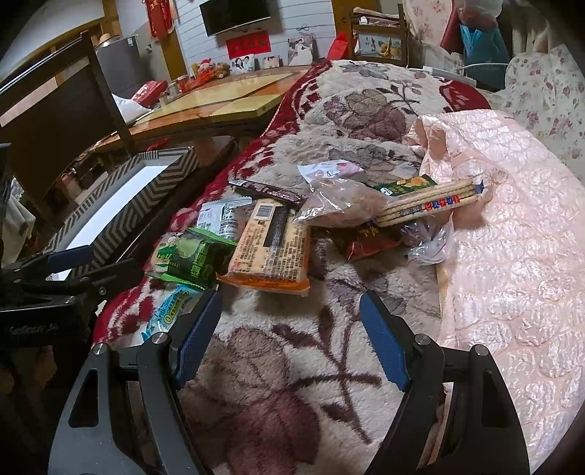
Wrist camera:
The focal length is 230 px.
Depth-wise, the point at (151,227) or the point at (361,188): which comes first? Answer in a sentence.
Comparing the point at (151,227) and the point at (361,188), the smaller distance from the camera belongs to the point at (361,188).
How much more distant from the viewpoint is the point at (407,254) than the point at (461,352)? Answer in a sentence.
The extra depth of the point at (407,254) over the point at (461,352) is 4.9 inches.
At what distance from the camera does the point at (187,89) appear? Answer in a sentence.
As far as I can tell, the point at (187,89) is 50.6 inches from the camera.
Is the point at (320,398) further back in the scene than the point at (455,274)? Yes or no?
No
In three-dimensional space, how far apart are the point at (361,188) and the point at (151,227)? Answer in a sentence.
Taking depth into account, the point at (361,188) and the point at (151,227) are 10.6 inches apart.
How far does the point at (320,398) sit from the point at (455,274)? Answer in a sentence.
The distance separating the point at (455,274) and the point at (320,398) is roughly 5.8 inches.
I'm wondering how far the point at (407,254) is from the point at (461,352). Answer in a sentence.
The point at (461,352) and the point at (407,254) are 5.3 inches apart.
